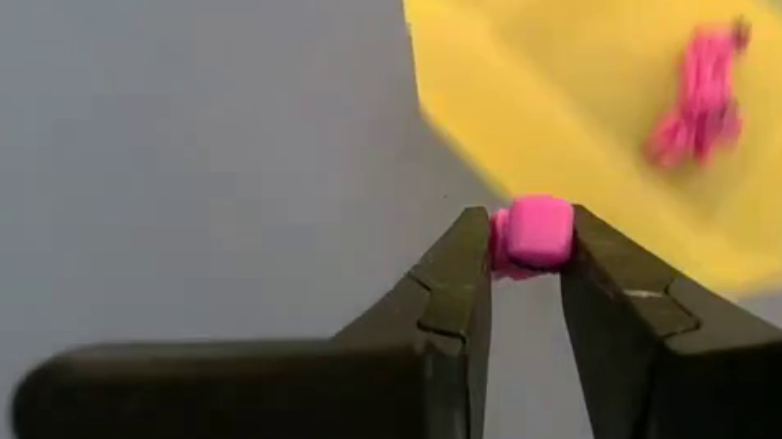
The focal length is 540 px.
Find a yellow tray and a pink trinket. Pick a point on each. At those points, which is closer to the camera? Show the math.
Yellow tray: pixel (589, 45), depth ≈ 22.1 cm
Pink trinket: pixel (535, 233), depth ≈ 9.2 cm
Compare the depths: 9.2 < 22.1
Answer: pink trinket
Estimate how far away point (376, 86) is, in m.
0.196
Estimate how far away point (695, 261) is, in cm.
11.8
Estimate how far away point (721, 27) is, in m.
0.242
